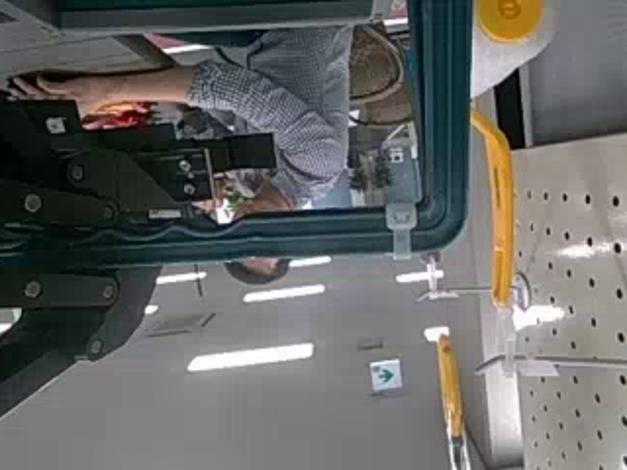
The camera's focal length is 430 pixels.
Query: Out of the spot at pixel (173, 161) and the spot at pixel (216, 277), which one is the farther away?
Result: spot at pixel (216, 277)
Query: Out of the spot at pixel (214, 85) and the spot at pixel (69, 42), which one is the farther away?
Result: spot at pixel (214, 85)
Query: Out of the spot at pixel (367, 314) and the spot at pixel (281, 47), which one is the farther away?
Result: spot at pixel (367, 314)
